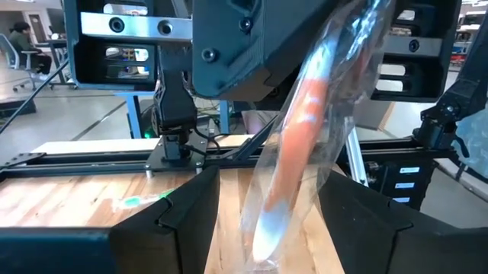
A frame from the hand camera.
The orange handle at (x=301, y=137) is located 3.6 centimeters from the end effector's fingertips.
